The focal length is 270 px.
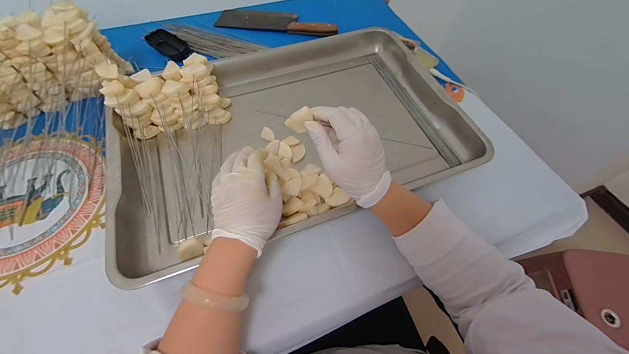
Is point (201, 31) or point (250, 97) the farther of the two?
point (201, 31)

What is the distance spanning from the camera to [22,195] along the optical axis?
427 mm

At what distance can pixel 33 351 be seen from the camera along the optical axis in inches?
12.64

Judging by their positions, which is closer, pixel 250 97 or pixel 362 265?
pixel 362 265

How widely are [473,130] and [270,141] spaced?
0.354 metres

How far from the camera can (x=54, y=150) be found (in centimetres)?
46.0

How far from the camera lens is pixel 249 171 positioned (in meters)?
0.341

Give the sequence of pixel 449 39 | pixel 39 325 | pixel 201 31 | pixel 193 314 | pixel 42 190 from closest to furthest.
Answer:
1. pixel 193 314
2. pixel 39 325
3. pixel 42 190
4. pixel 201 31
5. pixel 449 39

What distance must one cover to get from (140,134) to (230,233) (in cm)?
30.8

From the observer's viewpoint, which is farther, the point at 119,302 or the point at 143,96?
the point at 143,96

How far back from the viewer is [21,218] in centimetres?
40.7

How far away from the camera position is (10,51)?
0.441 metres

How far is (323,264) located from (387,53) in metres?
0.487

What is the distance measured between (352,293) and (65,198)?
469 millimetres

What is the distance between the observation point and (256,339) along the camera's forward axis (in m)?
0.340

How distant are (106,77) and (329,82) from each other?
0.399m

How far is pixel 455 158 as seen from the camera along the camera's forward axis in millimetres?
479

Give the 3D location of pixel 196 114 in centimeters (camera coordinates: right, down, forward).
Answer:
(-21.8, -11.5, 49.7)

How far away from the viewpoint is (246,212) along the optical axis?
12.35 inches

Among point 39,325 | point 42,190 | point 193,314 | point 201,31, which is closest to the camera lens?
point 193,314

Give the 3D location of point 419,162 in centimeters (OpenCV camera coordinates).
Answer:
(19.2, -2.7, 49.4)

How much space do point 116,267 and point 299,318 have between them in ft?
0.785

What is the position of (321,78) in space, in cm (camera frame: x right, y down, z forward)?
(1.5, -21.6, 58.9)
